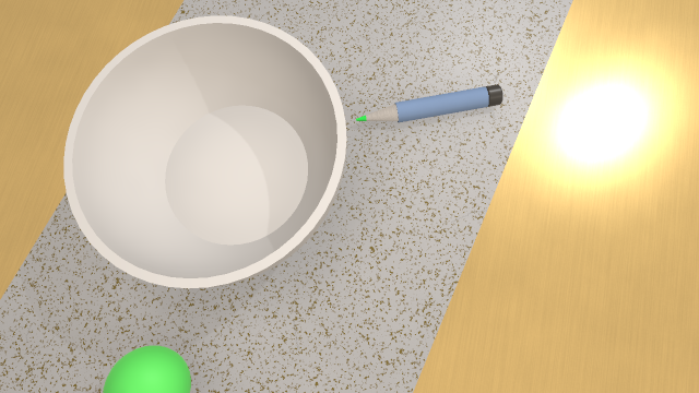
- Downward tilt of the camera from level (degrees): 75 degrees
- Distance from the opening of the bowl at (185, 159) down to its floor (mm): 50 millimetres
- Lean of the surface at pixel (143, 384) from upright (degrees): 67 degrees
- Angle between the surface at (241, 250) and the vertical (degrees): 40 degrees
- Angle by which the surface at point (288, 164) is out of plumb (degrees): 90 degrees
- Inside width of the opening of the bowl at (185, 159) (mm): 128 millimetres
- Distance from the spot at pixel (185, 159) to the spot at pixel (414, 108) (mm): 138 millimetres
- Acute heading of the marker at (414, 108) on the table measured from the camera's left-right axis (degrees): 9 degrees
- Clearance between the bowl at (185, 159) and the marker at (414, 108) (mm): 23 millimetres
